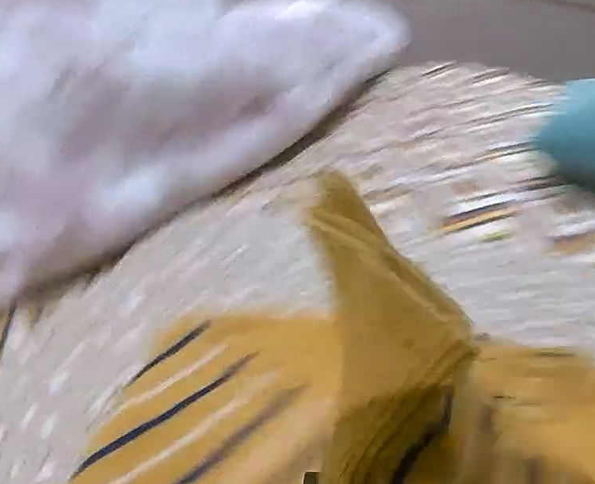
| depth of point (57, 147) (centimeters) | 44.4 |
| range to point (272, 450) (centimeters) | 27.5 |
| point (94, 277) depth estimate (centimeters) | 48.1 |
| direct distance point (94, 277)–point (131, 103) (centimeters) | 18.9 |
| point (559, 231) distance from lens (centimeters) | 50.1 |
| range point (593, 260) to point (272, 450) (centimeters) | 38.7 |
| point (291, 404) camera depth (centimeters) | 30.6 |
